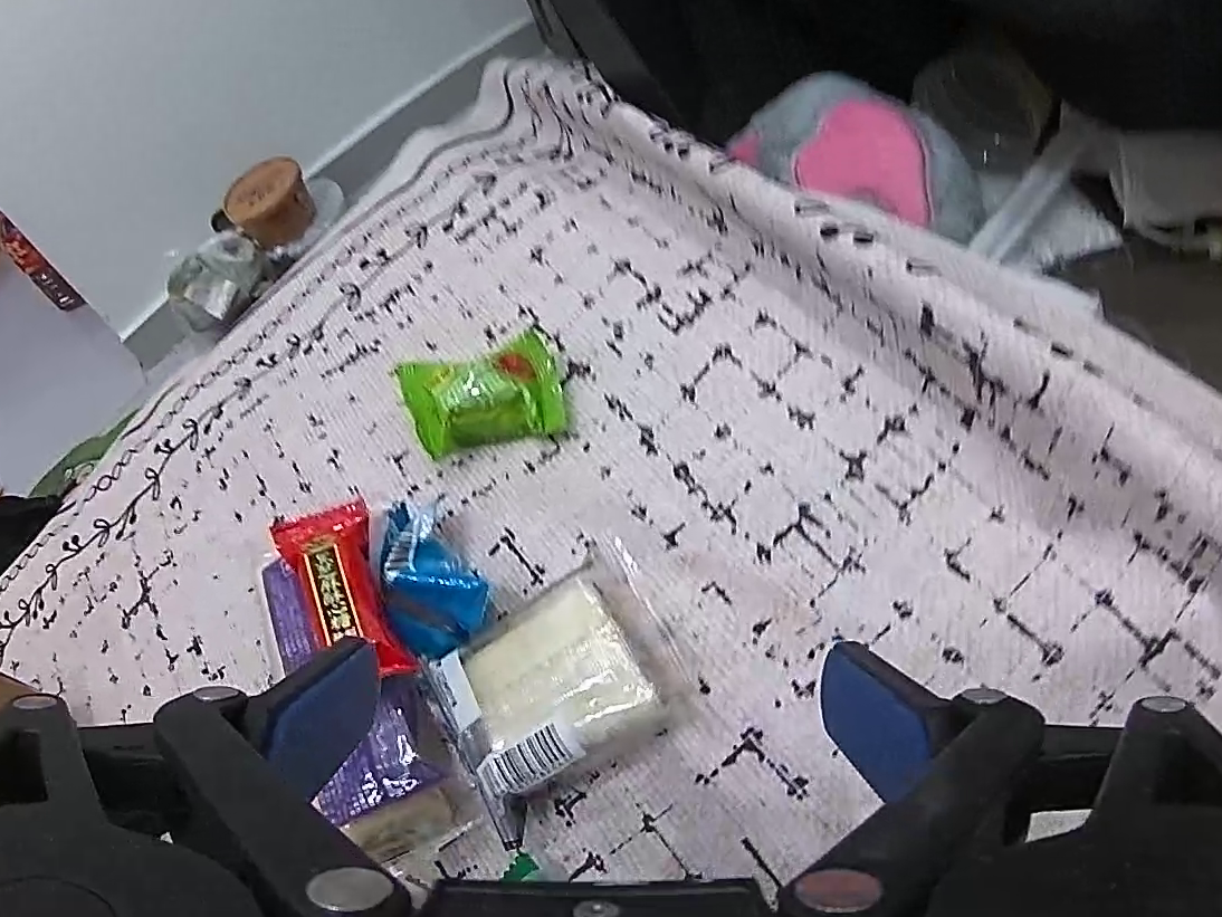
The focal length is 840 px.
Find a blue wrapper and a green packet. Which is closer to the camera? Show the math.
Blue wrapper: at (433, 592), depth ≈ 25.6 cm
Green packet: at (502, 395), depth ≈ 29.4 cm
Comparison: 25.6 < 29.4
Closer: blue wrapper
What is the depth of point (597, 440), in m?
0.297
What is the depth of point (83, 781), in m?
0.067
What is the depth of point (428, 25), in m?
1.260
